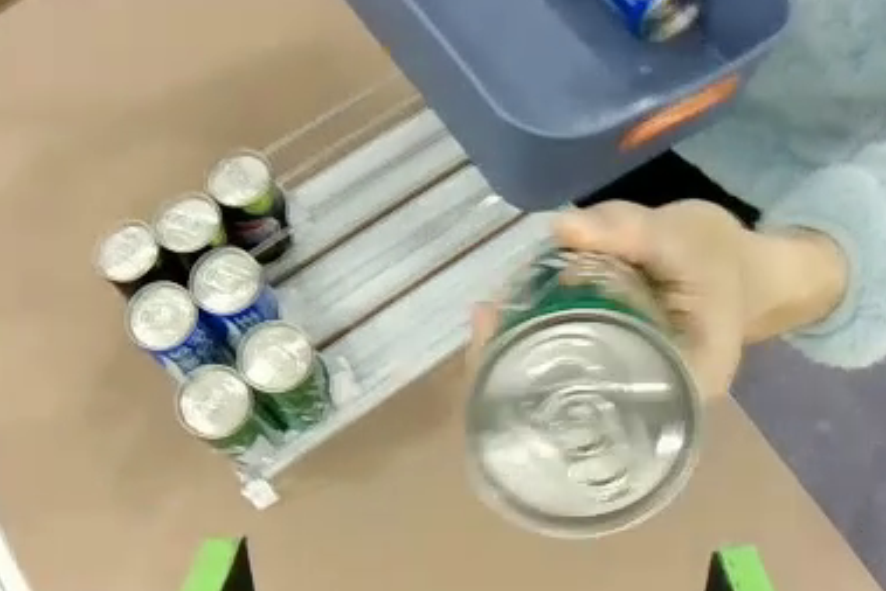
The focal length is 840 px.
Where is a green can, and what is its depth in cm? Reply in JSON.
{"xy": [281, 365], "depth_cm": 56.6}
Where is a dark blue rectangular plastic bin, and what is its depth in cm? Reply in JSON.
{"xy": [555, 99], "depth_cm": 49.9}
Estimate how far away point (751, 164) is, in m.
0.677
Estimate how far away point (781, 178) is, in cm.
66.0
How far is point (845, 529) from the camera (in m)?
1.580
